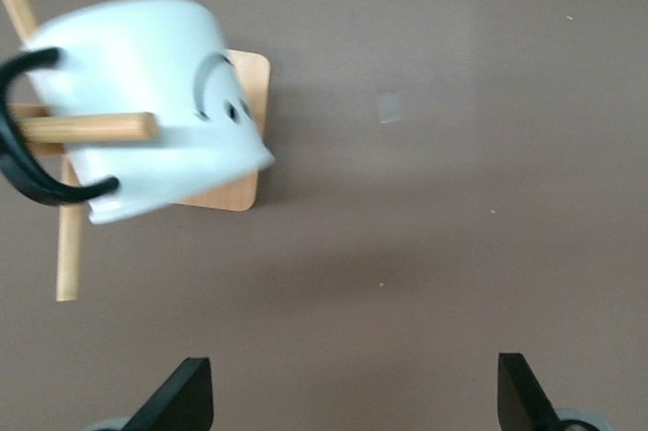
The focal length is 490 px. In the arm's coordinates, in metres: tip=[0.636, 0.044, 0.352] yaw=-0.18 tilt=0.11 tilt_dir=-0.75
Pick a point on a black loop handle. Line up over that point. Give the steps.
Black loop handle: at (4, 140)
Going straight down, the gripper lands at: (346, 192)
Error right in the image ≈ -0.126 m
Error up in the image ≈ 0.077 m
Image right, in the arm's axes = (cos(yaw), sin(yaw)) = (cos(-0.18), sin(-0.18)) = (0.984, -0.179)
Image up, in the arm's axes = (-sin(yaw), cos(yaw)) = (0.179, 0.984)
Move = error right × image right + error up × image up = -0.126 × (0.984, -0.179) + 0.077 × (0.179, 0.984) = (-0.110, 0.098) m
Target = tip + move = (0.636, 0.044) + (-0.110, 0.098) = (0.526, 0.142) m
Distance to move = √((-0.110)² + 0.098²) = 0.147 m
Lined up already (within 0.02 m)? 0.147 ≥ 0.02, so no
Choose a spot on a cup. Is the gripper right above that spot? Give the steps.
Cup: at (143, 53)
Going straight down, the gripper lands at: (346, 192)
Error right in the image ≈ -0.088 m
Error up in the image ≈ 0.112 m
Image right, in the arm's axes = (cos(yaw), sin(yaw)) = (cos(-0.18), sin(-0.18)) = (0.984, -0.179)
Image up, in the arm's axes = (-sin(yaw), cos(yaw)) = (0.179, 0.984)
Move = error right × image right + error up × image up = -0.088 × (0.984, -0.179) + 0.112 × (0.179, 0.984) = (-0.067, 0.126) m
Target = tip + move = (0.636, 0.044) + (-0.067, 0.126) = (0.569, 0.170) m
Distance to move = √((-0.067)² + 0.126²) = 0.143 m
Lined up (within 0.02 m)? 0.143 ≥ 0.02, so no
